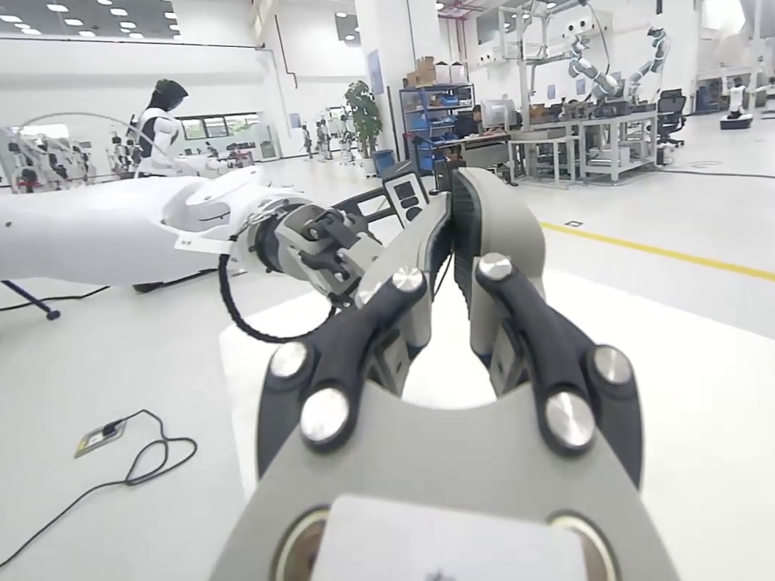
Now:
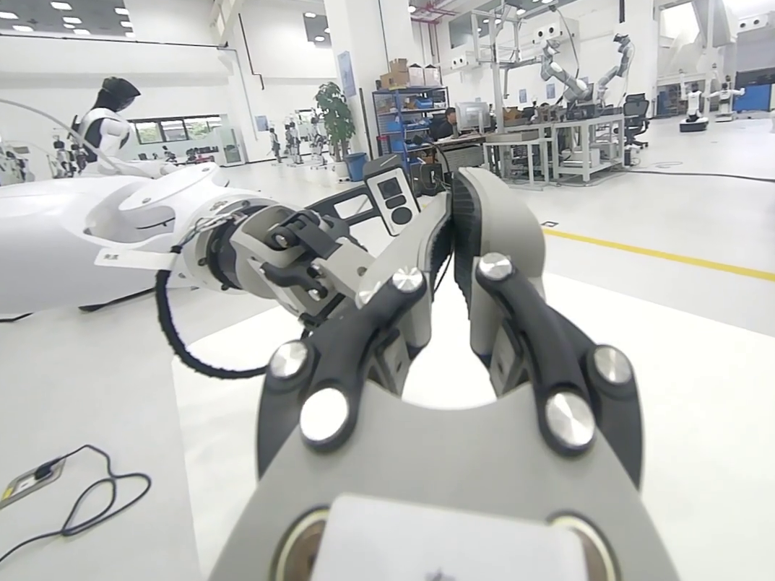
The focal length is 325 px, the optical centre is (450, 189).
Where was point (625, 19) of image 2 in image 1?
[663, 10]
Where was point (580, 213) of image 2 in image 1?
[606, 213]
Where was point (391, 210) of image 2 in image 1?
[405, 209]
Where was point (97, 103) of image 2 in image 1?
[151, 103]
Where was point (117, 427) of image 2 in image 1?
[168, 396]
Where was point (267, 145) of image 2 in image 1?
[300, 141]
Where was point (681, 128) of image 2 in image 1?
[722, 125]
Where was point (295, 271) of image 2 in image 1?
[324, 258]
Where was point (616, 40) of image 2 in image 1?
[650, 33]
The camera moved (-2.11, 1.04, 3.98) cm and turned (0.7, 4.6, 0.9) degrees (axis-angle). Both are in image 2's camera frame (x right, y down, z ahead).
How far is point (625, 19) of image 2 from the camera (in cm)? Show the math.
Same point in image 1: (663, 10)
Lens distortion: small
Without the rotation = (663, 10) rotated by (-0.7, -4.6, -0.9) degrees = (624, 20)
Shift in x = 624 - 625 = -1 px, too small to triangulate
Depth: about 594.1 cm
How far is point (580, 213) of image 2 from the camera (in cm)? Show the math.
Same point in image 1: (606, 213)
Lens distortion: small
Without the rotation = (606, 213) rotated by (-0.7, -4.6, -0.9) degrees = (576, 214)
Shift in x = 576 - 580 = -4 px, too small to triangulate
Depth: about 294.8 cm
